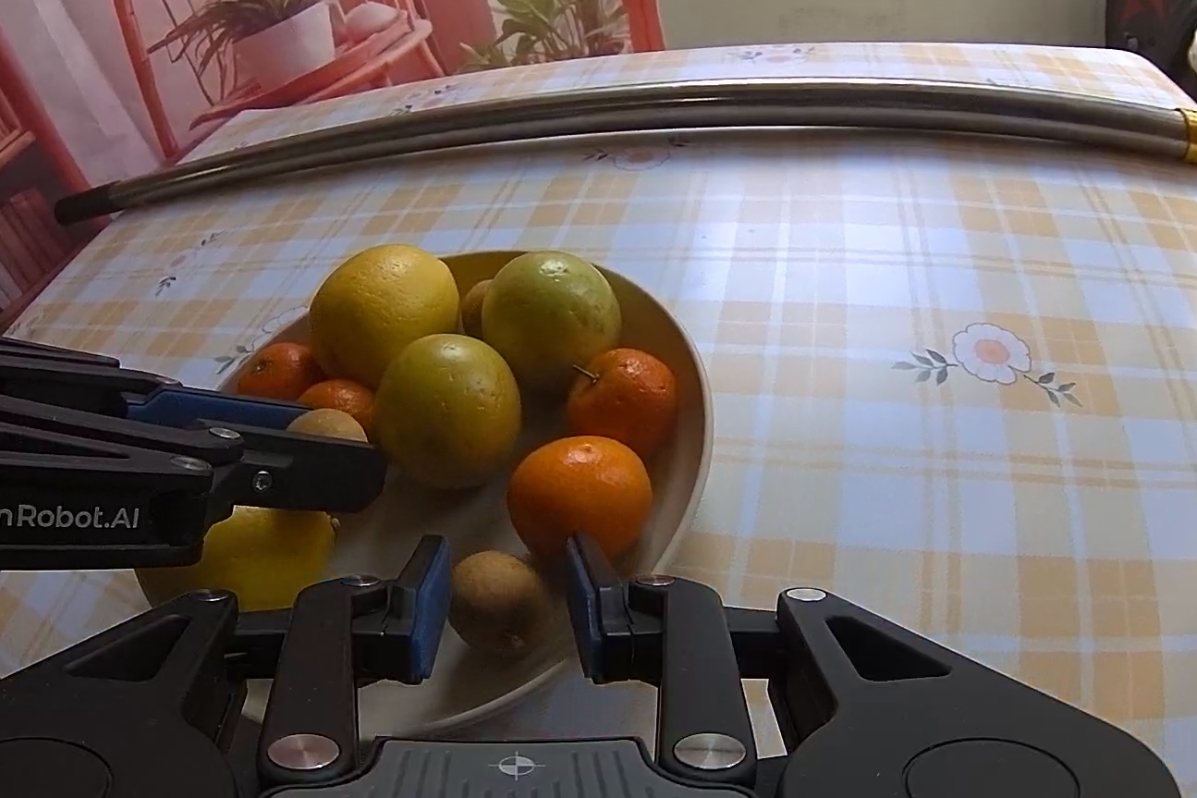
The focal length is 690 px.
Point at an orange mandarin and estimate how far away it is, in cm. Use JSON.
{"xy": [580, 495], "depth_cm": 17.5}
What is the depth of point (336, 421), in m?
0.187
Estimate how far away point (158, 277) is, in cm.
43.3
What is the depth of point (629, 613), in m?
0.098
